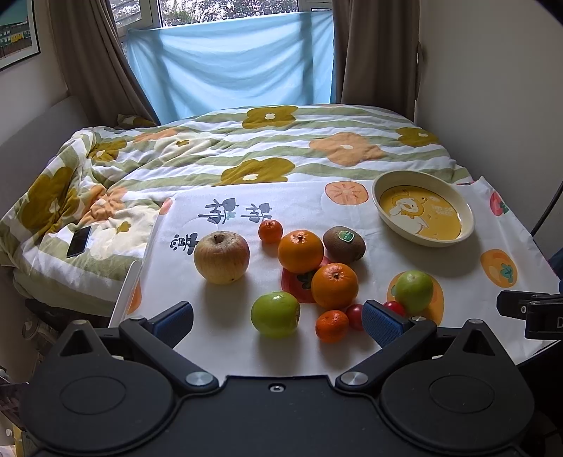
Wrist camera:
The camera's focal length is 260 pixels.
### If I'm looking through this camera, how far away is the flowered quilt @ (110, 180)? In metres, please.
0.948

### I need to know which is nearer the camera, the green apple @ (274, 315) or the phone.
green apple

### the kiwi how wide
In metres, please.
0.052

